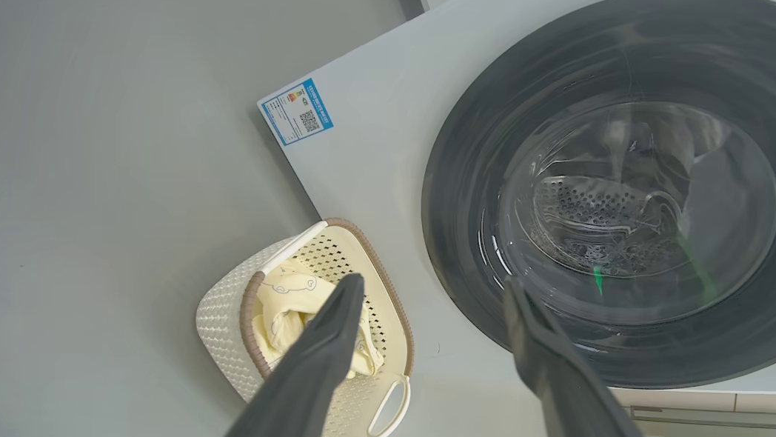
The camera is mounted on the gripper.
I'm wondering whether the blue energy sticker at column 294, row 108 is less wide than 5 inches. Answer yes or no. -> Yes.
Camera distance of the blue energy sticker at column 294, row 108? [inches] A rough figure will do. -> 19 inches.
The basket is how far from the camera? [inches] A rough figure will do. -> 20 inches.
